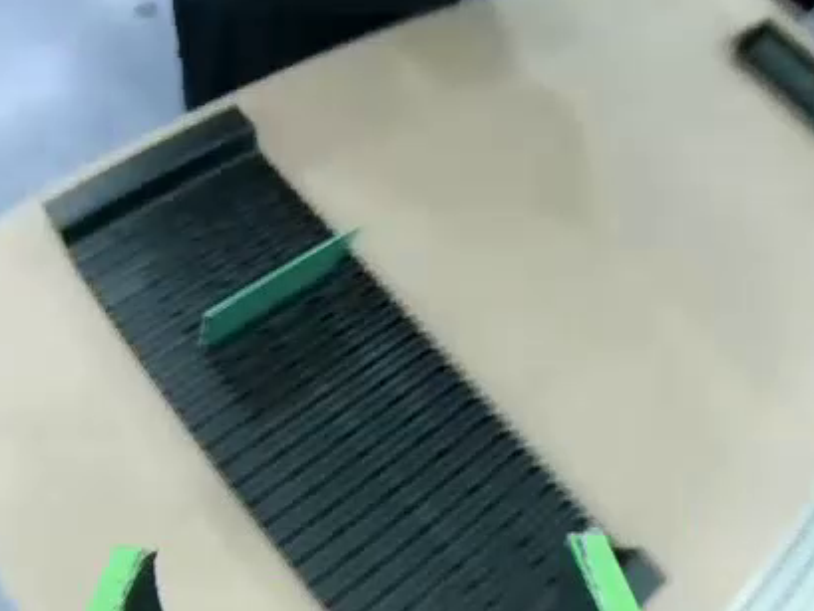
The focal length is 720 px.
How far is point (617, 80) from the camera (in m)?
0.711
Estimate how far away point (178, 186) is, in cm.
54.1
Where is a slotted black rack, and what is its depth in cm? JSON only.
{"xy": [418, 518], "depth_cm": 45.3}
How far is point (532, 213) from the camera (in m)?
0.605
